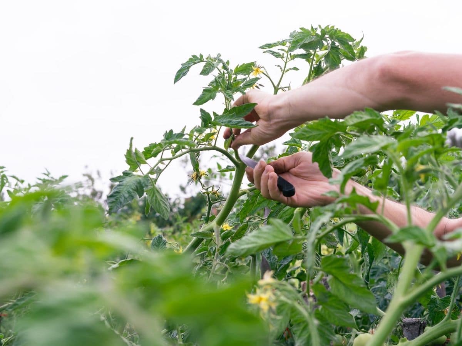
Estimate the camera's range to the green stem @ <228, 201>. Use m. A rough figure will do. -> 1.32 metres
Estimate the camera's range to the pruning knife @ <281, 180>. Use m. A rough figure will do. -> 1.23 metres
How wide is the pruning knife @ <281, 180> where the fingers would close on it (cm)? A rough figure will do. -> 2 centimetres
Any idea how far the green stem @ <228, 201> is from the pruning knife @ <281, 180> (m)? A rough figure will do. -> 0.13 metres
